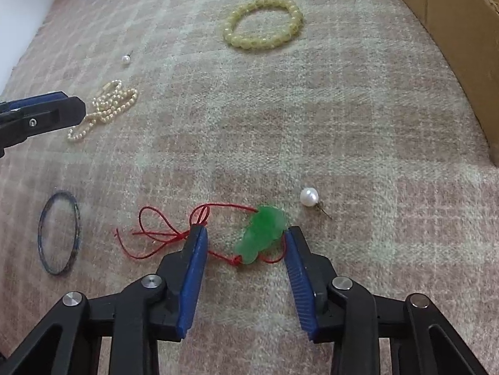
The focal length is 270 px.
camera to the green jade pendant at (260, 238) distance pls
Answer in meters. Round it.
~0.12m.

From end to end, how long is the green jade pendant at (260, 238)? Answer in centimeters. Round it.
~3cm.

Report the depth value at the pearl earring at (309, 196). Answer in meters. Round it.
~0.12m.

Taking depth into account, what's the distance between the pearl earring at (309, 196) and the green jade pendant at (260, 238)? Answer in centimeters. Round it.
~3cm.

